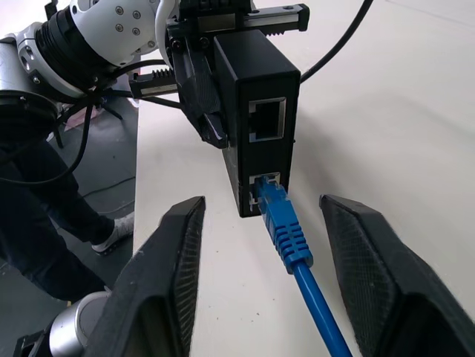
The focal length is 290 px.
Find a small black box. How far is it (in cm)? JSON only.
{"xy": [260, 81], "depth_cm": 9.8}
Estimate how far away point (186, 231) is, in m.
0.075
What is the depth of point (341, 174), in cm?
24.0
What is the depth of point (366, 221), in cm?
7.5
